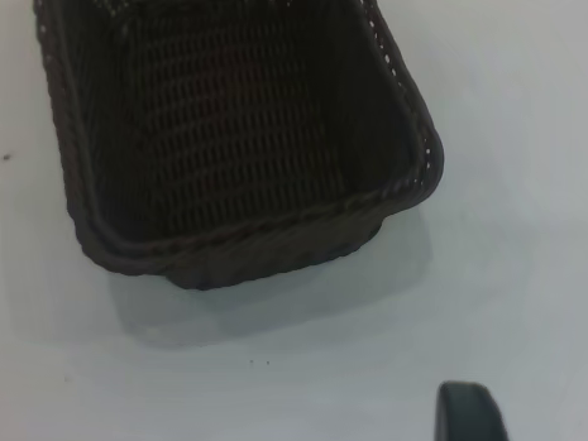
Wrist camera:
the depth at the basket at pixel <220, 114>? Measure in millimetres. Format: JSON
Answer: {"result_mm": 536}
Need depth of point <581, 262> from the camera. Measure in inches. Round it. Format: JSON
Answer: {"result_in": 19}
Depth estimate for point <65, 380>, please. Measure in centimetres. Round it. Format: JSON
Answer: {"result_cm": 44}
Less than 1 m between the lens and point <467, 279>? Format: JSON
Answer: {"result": true}
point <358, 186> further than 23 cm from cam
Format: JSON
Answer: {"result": true}
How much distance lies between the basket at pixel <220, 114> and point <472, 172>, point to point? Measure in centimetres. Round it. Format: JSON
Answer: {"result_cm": 18}
